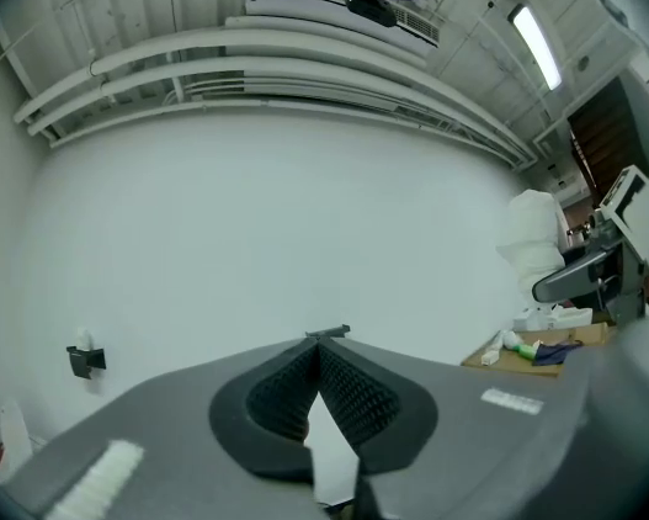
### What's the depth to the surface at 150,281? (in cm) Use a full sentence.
In camera coordinates, the surface at 150,281 has a depth of 61.3 cm.

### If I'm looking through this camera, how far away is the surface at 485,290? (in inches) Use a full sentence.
The surface at 485,290 has a depth from the camera of 43.9 in.

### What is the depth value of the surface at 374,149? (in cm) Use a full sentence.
From the lens, the surface at 374,149 is about 115.5 cm away.

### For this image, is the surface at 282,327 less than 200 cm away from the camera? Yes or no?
yes

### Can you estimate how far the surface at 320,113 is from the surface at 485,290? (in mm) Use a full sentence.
The straight-line distance between the surface at 485,290 and the surface at 320,113 is 1770 mm.

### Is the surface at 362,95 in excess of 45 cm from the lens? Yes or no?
yes

